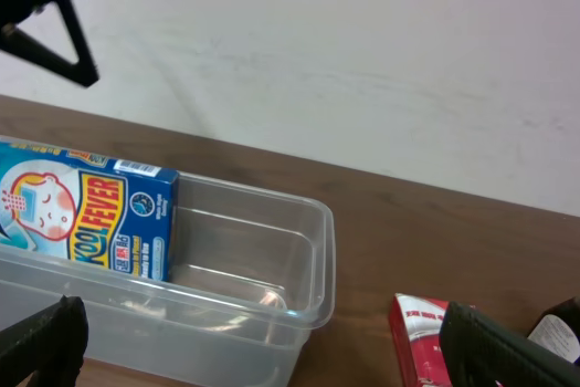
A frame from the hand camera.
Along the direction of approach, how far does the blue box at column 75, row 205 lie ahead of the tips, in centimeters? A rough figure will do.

19 centimeters

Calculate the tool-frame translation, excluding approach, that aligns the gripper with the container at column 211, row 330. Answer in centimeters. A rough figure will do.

3 centimeters to the left / 9 centimeters down

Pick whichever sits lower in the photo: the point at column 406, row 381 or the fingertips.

the point at column 406, row 381

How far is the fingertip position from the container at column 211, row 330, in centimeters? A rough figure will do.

13 centimeters

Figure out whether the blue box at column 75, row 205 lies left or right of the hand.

left

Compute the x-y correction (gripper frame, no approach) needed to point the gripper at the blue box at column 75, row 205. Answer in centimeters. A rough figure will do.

15 centimeters to the left / 5 centimeters down

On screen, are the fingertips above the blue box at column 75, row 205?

no

